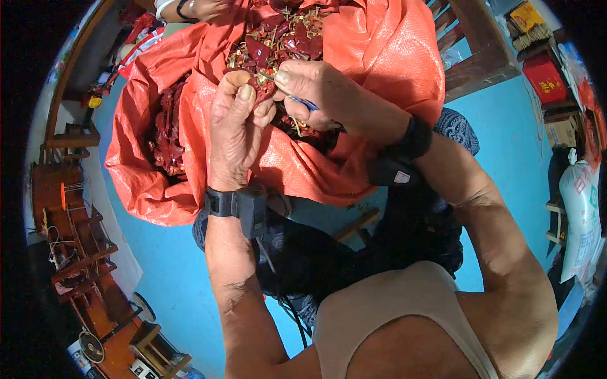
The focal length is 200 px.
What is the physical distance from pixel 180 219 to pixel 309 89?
33.6 centimetres

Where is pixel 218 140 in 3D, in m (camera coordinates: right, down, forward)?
(-0.106, -0.057, 0.180)

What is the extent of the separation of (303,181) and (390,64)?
20.1 centimetres

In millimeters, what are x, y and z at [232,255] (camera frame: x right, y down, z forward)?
(-122, 86, 245)

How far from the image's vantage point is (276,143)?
280mm

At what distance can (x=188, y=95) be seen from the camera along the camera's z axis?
0.295m

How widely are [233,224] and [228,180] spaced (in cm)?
6.4

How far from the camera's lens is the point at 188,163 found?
30.0 centimetres

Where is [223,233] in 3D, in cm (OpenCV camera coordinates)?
(-13.0, 5.3, 23.7)

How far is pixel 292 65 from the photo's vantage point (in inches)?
6.39

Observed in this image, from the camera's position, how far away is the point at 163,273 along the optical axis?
0.311 m

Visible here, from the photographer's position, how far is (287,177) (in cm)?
29.4

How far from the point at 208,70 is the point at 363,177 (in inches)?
13.43

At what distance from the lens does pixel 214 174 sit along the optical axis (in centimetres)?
20.8

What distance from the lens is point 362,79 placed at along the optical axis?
0.678 feet

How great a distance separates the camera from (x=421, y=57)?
0.161 metres
